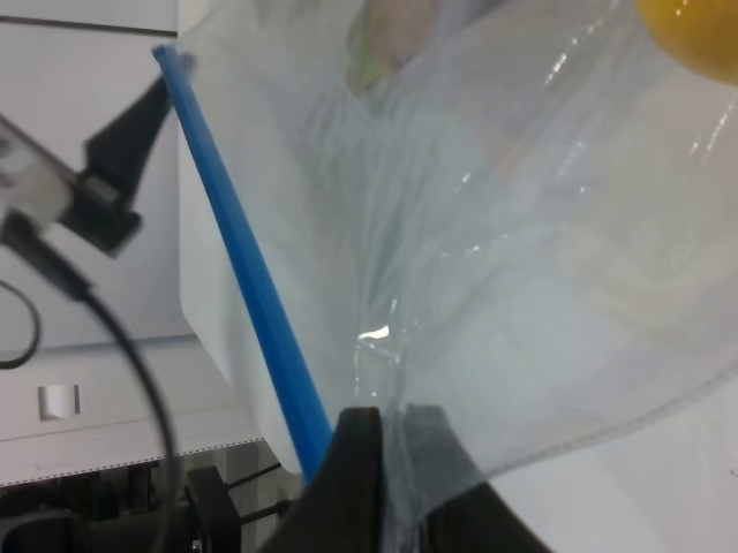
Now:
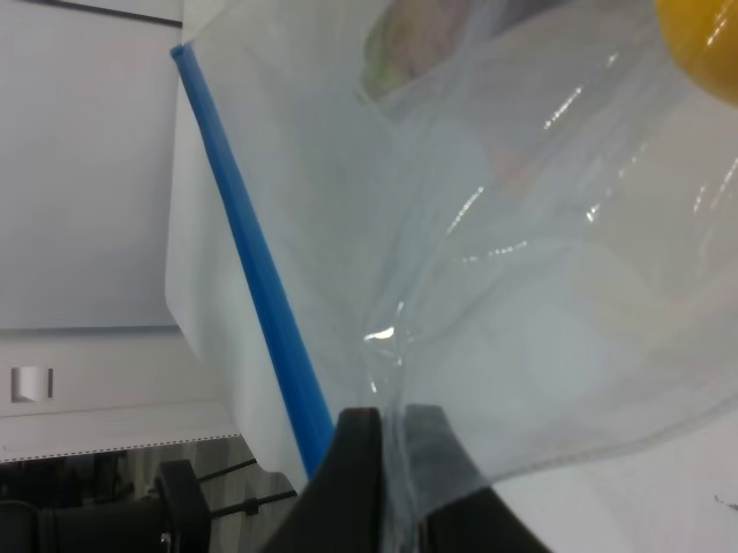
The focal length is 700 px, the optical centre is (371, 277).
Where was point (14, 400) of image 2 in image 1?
[43, 418]
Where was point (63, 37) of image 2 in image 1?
[62, 56]
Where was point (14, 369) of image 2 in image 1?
[40, 388]
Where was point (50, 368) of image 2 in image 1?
[75, 384]
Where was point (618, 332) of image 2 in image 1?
[627, 310]
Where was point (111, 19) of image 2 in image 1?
[107, 34]
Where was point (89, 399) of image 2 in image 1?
[116, 412]
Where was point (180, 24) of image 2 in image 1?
[175, 34]
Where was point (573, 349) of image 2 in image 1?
[582, 330]
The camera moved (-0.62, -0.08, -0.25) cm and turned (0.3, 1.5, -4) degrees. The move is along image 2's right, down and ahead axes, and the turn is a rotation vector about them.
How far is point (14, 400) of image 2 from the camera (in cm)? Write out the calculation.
Match in image 1: (43, 418)
Lens distortion: small
Corrected for the turn = (43, 418) rotated by (-0.3, -1.5, 4) degrees = (11, 399)
Disparity in x = 11 - 14 = -3 px, too small to triangulate
Estimated depth ≈ 138.4 cm
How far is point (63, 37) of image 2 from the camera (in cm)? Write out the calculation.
Match in image 1: (62, 56)
Lens distortion: small
Corrected for the turn = (62, 56) rotated by (-0.3, -1.5, 4) degrees = (57, 36)
Disparity in x = 57 - 63 = -6 px, too small to triangulate
Estimated depth ≈ 75.0 cm
